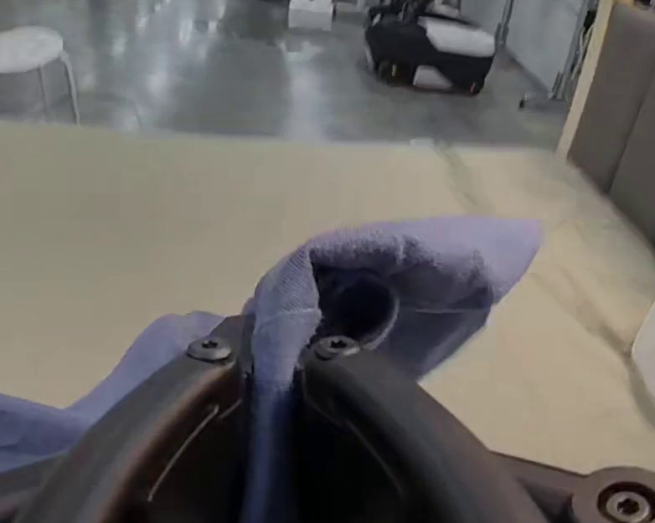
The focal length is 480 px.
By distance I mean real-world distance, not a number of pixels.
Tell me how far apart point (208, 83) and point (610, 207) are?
6.327ft

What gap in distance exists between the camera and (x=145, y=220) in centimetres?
62.1

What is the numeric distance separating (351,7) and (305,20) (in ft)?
2.275

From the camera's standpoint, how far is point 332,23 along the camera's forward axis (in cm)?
300.7

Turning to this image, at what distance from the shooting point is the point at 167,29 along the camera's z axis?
105.15 inches

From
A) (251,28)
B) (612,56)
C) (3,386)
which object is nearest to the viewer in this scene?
(3,386)

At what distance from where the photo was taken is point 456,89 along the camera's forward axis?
2.370m

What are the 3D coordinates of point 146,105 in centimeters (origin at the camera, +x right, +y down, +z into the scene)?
(-79.8, -65.5, 189.6)

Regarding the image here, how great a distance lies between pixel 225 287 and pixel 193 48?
2.359 meters

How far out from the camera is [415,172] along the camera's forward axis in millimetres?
815

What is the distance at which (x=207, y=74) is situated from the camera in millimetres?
2222

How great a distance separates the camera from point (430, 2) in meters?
2.206

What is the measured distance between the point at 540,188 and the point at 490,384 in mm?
454

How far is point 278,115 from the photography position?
77.88 inches

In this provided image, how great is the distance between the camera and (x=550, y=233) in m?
0.725

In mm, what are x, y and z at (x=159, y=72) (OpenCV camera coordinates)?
(-857, -931, 2165)

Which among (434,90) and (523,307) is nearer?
(523,307)

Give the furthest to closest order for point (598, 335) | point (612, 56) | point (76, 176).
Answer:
point (612, 56) → point (76, 176) → point (598, 335)

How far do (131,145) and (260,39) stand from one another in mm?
2274

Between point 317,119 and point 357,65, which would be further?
point 357,65

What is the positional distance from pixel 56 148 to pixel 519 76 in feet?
9.224

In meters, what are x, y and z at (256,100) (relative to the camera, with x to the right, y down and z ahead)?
(-0.324, -0.730, 2.071)

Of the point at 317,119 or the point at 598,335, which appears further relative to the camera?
the point at 317,119
